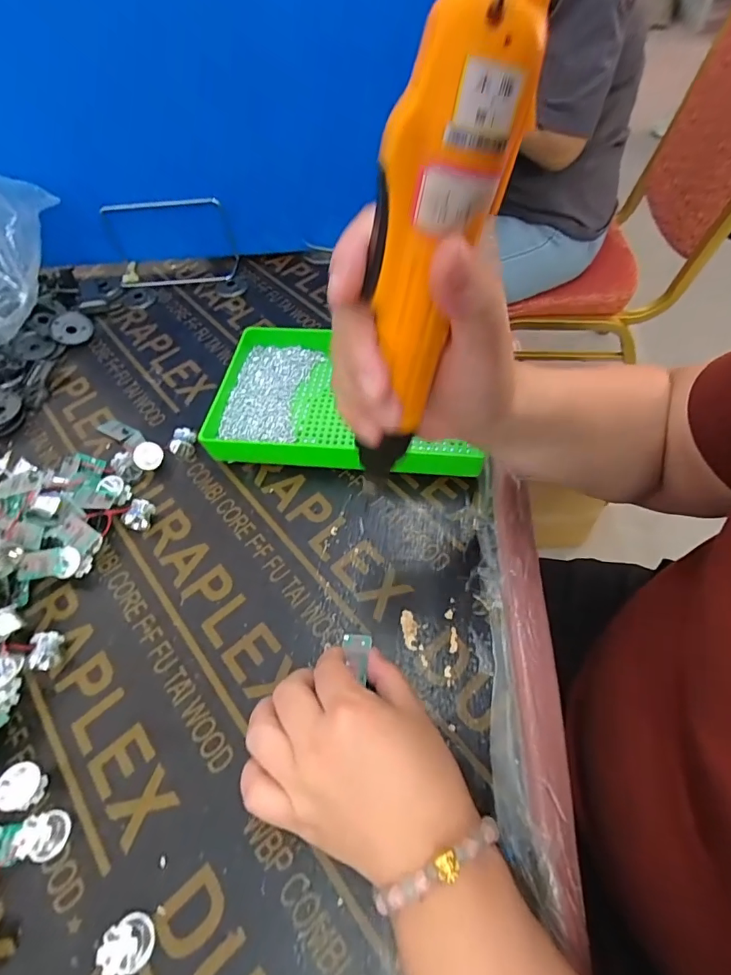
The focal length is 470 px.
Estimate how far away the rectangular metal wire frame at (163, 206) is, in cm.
58.9
